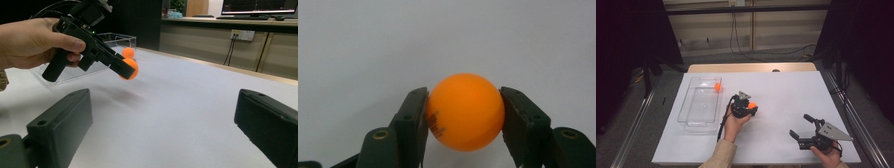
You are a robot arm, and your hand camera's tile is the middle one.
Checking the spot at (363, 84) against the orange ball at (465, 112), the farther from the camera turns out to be the spot at (363, 84).
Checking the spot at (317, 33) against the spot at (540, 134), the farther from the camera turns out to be the spot at (317, 33).
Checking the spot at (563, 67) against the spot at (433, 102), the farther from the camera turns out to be the spot at (563, 67).
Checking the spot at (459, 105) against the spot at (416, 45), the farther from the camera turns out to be the spot at (416, 45).
